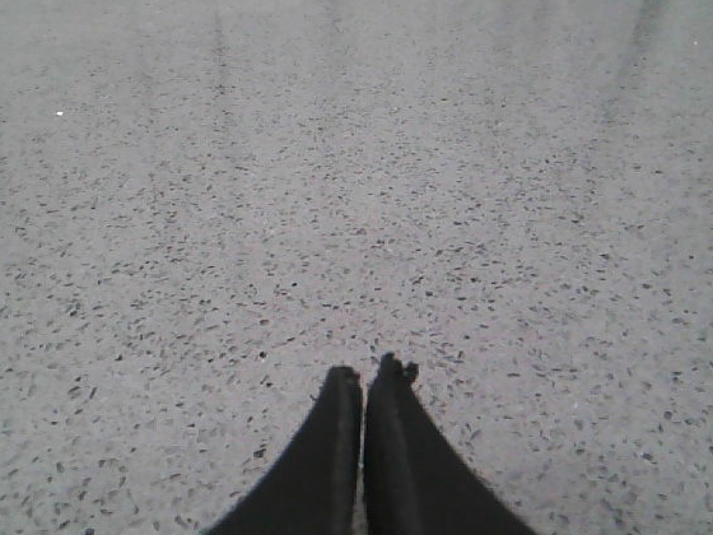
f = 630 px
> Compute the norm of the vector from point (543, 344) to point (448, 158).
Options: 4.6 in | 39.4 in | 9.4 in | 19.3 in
4.6 in
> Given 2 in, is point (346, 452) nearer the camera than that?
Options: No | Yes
No
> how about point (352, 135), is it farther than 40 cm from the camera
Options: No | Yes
No
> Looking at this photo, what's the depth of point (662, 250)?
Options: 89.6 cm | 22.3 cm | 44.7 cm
22.3 cm
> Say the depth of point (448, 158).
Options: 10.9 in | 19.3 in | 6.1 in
10.9 in
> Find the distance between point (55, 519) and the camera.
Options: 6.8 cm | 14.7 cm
14.7 cm
